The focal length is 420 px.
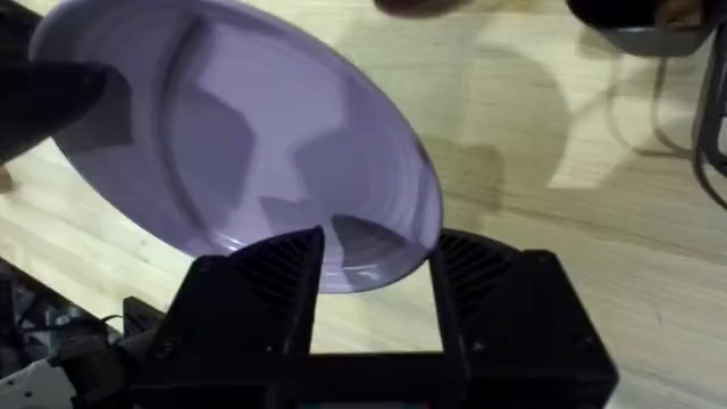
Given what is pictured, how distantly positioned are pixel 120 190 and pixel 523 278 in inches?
7.49

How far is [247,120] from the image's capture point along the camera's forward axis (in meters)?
0.179

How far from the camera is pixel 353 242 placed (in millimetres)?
211

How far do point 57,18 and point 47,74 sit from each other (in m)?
0.019

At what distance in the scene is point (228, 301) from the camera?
0.454 feet

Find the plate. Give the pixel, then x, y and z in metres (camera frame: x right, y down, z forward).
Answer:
(251, 149), at (-0.054, -0.023, 0.192)

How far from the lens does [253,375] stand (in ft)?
0.355

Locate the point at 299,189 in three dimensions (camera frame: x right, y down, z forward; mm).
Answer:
(-34, -5, 204)

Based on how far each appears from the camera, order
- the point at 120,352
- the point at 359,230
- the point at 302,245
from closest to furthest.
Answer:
the point at 302,245, the point at 359,230, the point at 120,352

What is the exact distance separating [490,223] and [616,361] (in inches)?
4.93

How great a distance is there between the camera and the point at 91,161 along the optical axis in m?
0.193

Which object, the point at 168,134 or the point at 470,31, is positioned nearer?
the point at 168,134

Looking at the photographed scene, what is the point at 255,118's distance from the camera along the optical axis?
0.177 m

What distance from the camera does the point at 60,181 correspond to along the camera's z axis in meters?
0.621

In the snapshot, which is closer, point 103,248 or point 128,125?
point 128,125

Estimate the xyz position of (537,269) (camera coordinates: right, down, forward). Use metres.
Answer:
(0.061, 0.026, 0.150)

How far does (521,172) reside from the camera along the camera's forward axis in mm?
296

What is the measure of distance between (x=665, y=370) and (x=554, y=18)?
0.792 feet
